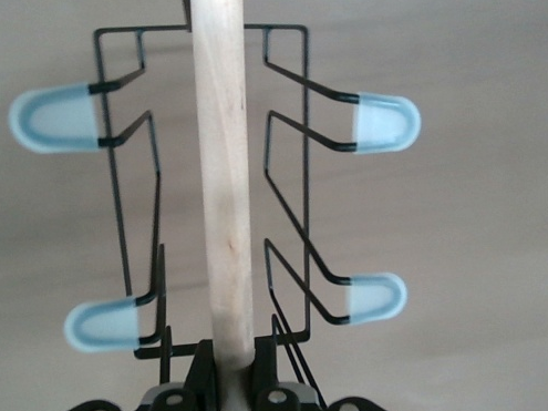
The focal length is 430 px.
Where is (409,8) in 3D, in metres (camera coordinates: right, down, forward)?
(0.120, -0.175, 0.380)

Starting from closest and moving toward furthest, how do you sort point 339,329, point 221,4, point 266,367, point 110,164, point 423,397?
point 221,4 → point 266,367 → point 110,164 → point 339,329 → point 423,397

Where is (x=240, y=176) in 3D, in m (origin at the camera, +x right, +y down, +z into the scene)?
(-0.009, -0.008, 0.119)

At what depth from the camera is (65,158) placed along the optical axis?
15.50 inches

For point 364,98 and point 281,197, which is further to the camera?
point 281,197

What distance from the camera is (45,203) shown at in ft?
1.343

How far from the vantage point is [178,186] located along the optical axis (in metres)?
0.422

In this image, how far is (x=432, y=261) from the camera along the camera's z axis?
503 mm

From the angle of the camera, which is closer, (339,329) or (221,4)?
(221,4)

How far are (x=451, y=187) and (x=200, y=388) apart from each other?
0.405 metres

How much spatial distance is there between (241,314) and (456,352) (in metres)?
0.532

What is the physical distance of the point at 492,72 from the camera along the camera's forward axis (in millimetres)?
415

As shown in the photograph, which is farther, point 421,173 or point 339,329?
point 339,329

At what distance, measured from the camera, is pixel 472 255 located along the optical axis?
50.7cm

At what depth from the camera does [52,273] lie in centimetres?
44.1

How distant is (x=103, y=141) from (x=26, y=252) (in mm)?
354

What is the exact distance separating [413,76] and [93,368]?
477 millimetres

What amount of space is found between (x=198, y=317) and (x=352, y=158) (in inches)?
9.73

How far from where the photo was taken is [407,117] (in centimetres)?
14.7

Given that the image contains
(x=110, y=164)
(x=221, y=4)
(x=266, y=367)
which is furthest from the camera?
(x=110, y=164)

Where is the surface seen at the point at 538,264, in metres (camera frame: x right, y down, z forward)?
(0.322, 0.071, 0.526)

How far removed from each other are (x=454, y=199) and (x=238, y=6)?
0.420m

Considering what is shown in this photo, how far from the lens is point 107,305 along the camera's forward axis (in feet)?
0.487
